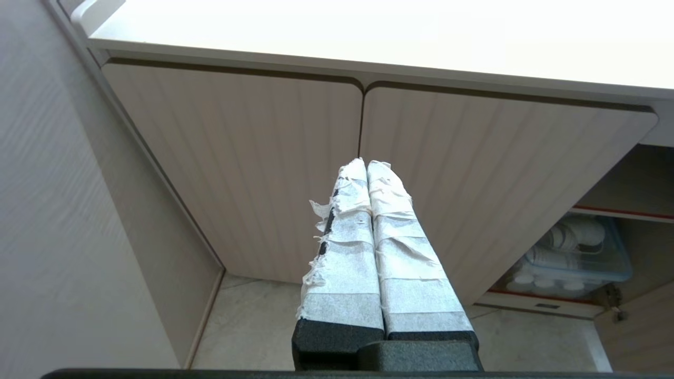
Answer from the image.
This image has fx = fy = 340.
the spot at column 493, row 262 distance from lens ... 87.6 cm
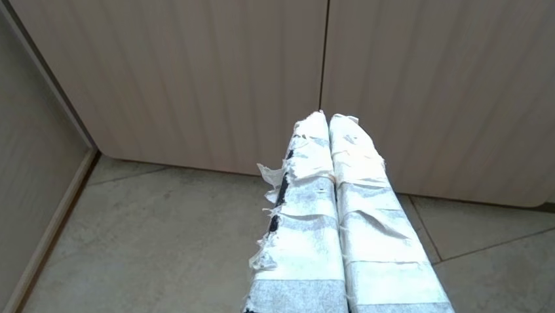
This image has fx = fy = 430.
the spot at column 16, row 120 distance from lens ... 68.1 cm
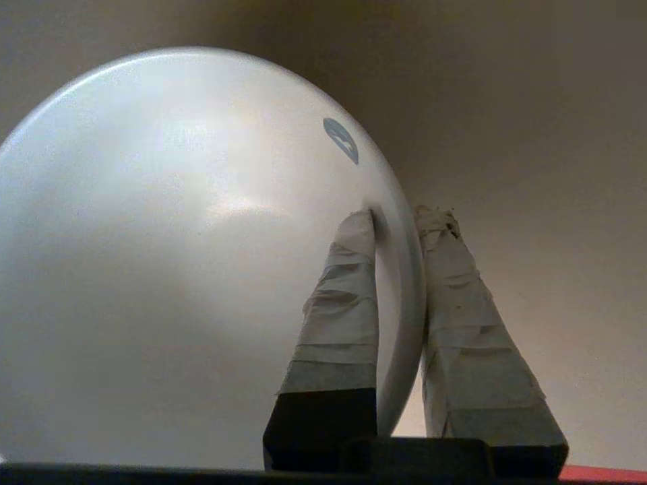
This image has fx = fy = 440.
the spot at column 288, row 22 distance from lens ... 15.7 cm
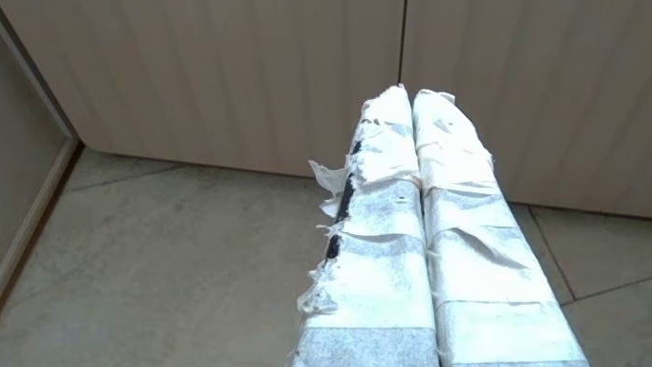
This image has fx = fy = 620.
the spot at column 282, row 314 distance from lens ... 78.0 cm
